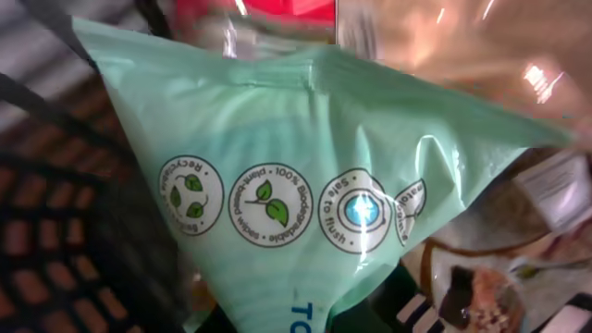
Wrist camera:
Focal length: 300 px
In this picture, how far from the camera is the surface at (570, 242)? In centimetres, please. Around 16.2 centimetres.
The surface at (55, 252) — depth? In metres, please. I'd estimate 0.195 metres.
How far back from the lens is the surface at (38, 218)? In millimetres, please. Maybe 188 millimetres.
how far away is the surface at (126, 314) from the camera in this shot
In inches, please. 8.4 inches.
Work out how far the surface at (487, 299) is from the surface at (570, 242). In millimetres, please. About 56 millimetres apart.
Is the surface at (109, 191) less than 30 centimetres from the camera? yes
